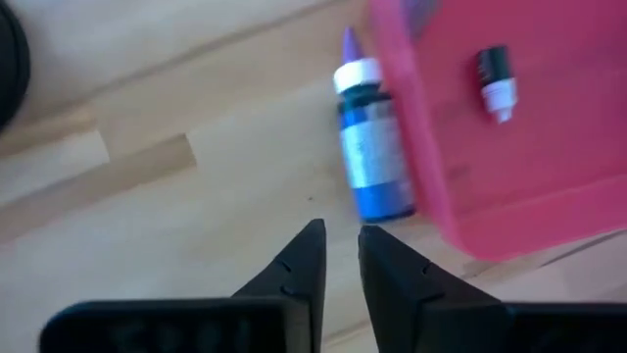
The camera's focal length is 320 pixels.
Fingertips to the blue bottle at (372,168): how far? No need to be exact.
9 centimeters
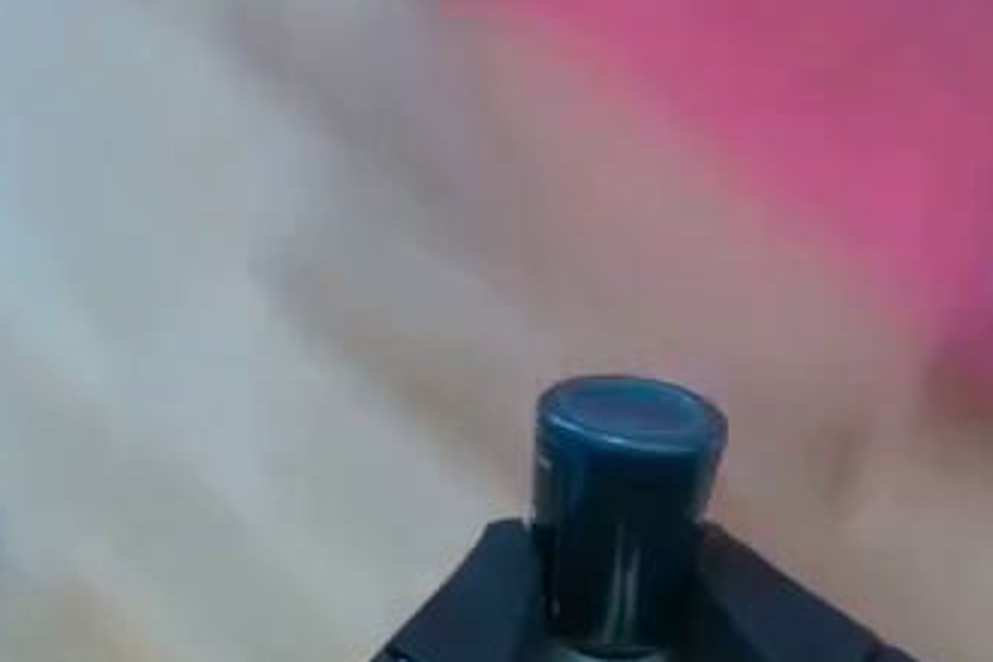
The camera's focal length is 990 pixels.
Fingertips to the dark-capped bottle at (624,525): how far? No need to be exact.
2 centimeters
